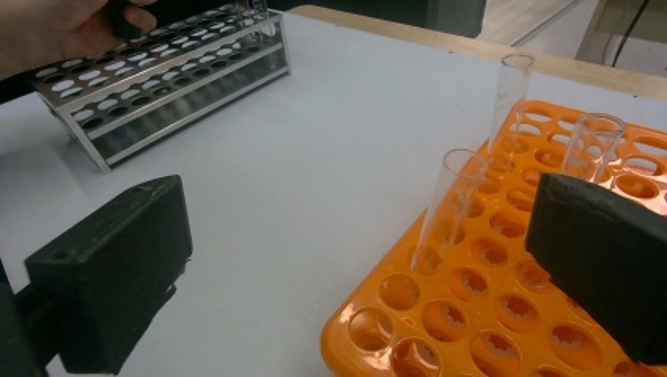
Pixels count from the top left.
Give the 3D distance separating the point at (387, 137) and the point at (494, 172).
13.1 centimetres.
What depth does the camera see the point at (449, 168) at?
11.9 centimetres.
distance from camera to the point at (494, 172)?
20.9 centimetres.
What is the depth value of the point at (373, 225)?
25.0 centimetres.
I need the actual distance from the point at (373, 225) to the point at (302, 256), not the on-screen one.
5.6 centimetres.
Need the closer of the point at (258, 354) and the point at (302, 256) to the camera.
The point at (258, 354).
